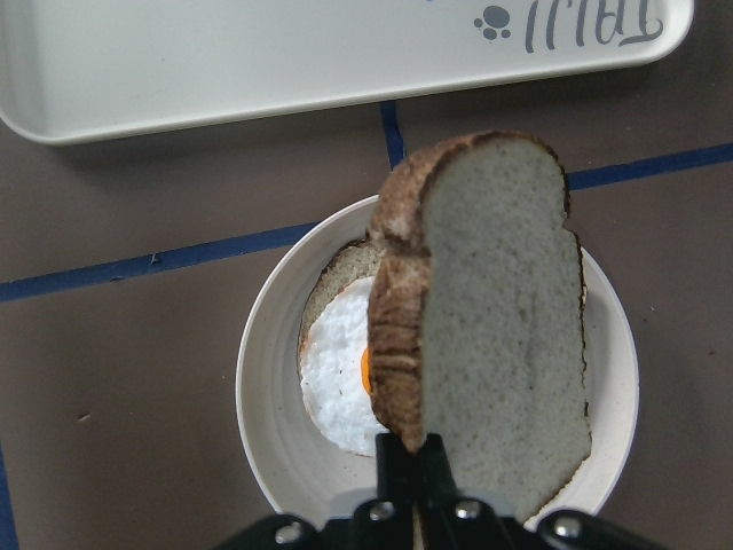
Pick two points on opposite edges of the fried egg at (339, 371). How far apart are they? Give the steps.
Physical span: about 7.4 cm
Opposite edges: (335, 298), (345, 450)
Span in the image = sqrt((345 - 335)^2 + (450 - 298)^2) = 152 px
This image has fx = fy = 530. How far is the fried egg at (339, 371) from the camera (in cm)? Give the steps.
Distance = focal length * physical span / span in the image = 530 * 7.4 / 152 = 25.8 cm
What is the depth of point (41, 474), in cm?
27.8
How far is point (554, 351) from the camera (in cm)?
17.6
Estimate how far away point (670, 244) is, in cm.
29.6
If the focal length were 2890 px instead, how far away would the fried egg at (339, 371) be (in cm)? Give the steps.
Distance = focal length * physical span / span in the image = 2890 * 7.4 / 152 = 140.7 cm
